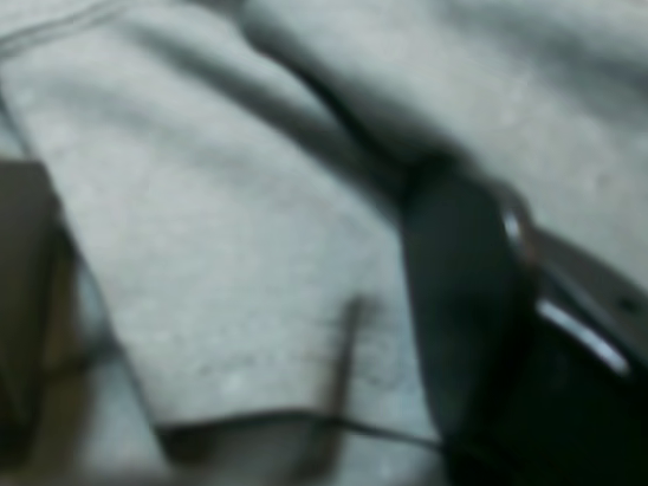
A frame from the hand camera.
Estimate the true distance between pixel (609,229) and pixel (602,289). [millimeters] Best guess: 30 millimeters.
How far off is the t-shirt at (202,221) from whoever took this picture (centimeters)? Close to 10 centimeters.
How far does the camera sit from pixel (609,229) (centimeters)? That's 11 centimeters.
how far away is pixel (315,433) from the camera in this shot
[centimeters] Its depth is about 9 centimeters.
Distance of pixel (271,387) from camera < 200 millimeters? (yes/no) Yes.
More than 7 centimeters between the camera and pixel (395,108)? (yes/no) Yes.
